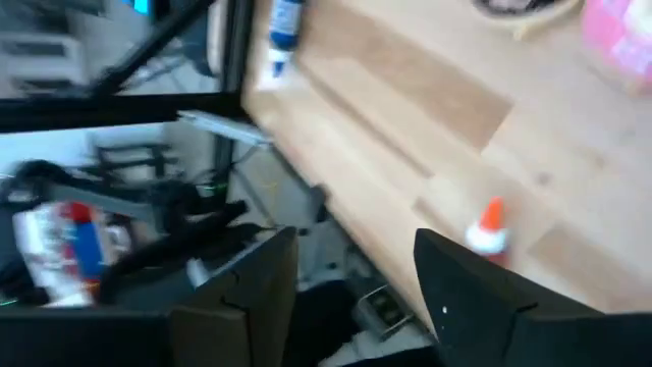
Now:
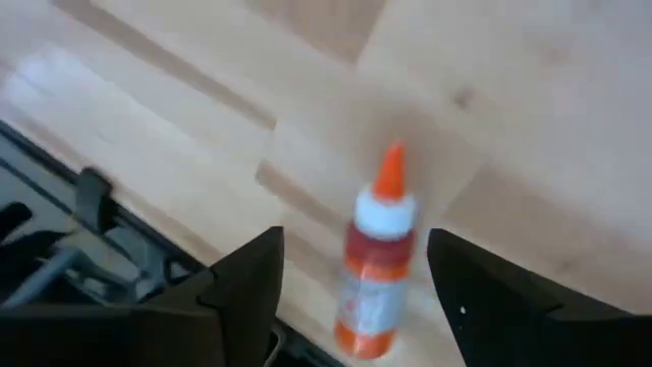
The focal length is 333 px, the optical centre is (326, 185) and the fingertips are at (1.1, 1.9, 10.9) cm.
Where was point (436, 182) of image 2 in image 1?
[524, 226]
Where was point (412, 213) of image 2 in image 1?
[504, 241]
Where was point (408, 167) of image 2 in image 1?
[503, 213]
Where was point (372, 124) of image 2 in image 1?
[487, 186]
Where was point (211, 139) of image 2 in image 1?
[392, 180]
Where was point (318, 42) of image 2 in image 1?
[462, 137]
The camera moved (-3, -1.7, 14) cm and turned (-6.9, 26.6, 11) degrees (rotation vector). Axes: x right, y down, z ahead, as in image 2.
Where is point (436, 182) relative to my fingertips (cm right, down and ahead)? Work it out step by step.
Same point in image 1: (524, 226)
Lens distortion: small
With the camera's turn undone = (524, 226) rotated by (6.9, -26.6, -11) degrees = (350, 163)
Shift in x = 350 - 436 = -86 px
Pixels from centre = 350 - 326 = 24 px
Depth = (focal length * move right - pixels from centre * move ahead) / shift = (333 * (-3) - 24 * 14) / (-86) = (-999 - 336) / (-86) = -1335 / (-86) = 15.5 cm
Right of the camera = (x - centre x) * depth / focal length = (436 - 326) * 15.5 / 333 = 5.1 cm
Down from the camera = (y - centre y) * depth / focal length = (182 - 185) * 15.5 / 333 = -0.1 cm
From the fingertips = (right, down, depth) - fingertips = (5.1, -0.1, 15.5) - (1.1, 1.9, 10.9) = (4.0, -2.0, 4.6) cm
Between the fingers? no
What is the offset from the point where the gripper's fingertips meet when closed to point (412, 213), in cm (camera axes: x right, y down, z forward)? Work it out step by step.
Same point in image 1: (504, 241)
Lens distortion: small
With the camera's turn undone = (504, 241) rotated by (6.9, -26.6, -11) degrees = (338, 179)
Shift in x = 338 - 412 = -74 px
Pixels from centre = 338 - 326 = 12 px
Depth = (focal length * move right - pixels from centre * move ahead) / shift = (333 * (-3) - 12 * 14) / (-74) = (-999 - 168) / (-74) = -1167 / (-74) = 15.8 cm
Right of the camera = (x - centre x) * depth / focal length = (412 - 326) * 15.8 / 333 = 4.1 cm
Down from the camera = (y - centre y) * depth / focal length = (213 - 185) * 15.8 / 333 = 1.3 cm
From the fingertips = (right, down, depth) - fingertips = (4.1, 1.3, 15.8) - (1.1, 1.9, 10.9) = (3.0, -0.6, 4.9) cm
Between the fingers? no
